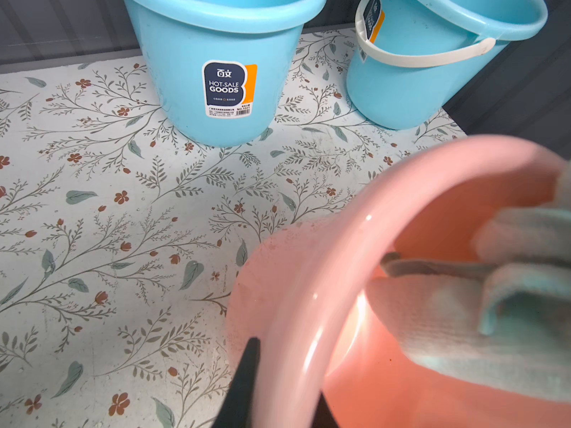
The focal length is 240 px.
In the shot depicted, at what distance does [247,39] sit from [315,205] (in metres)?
0.202

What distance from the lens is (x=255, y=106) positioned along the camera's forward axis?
0.916 feet

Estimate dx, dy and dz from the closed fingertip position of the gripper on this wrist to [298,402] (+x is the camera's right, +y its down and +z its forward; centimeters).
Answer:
(0.8, -1.1, -4.1)

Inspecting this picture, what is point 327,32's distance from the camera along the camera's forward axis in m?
0.529

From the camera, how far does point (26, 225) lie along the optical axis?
9.60 inches

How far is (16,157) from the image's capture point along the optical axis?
0.269 metres

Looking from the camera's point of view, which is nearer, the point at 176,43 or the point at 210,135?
the point at 176,43

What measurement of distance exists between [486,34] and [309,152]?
0.228 metres

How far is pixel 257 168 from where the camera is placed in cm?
34.3

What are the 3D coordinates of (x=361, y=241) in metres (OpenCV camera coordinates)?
(0.019, 0.007, 0.063)

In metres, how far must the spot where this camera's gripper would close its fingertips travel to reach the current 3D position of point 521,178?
0.118

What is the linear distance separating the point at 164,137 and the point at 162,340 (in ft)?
0.795

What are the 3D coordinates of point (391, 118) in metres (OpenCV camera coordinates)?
(0.177, -0.151, 0.415)

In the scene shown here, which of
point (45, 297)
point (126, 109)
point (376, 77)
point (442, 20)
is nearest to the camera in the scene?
point (45, 297)

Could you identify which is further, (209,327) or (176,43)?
(209,327)

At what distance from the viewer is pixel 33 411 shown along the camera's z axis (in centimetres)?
19.0

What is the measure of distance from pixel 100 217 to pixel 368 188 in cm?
30.6

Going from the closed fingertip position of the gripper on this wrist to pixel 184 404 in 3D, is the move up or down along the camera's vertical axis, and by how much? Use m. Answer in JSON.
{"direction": "down", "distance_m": 0.115}

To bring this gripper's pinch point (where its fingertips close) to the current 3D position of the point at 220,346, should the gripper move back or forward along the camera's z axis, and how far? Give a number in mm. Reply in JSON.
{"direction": "forward", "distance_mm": 148}

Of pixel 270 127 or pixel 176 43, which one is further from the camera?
pixel 270 127

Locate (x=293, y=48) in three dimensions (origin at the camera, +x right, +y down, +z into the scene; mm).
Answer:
(7, -164, 254)

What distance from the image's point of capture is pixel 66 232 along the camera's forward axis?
9.87 inches

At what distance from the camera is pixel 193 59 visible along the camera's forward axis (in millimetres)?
212

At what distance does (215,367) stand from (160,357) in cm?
5.4

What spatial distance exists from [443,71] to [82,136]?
47.7 cm

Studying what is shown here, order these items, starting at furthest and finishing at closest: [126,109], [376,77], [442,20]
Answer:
1. [376,77]
2. [126,109]
3. [442,20]

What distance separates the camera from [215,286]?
10.43 inches
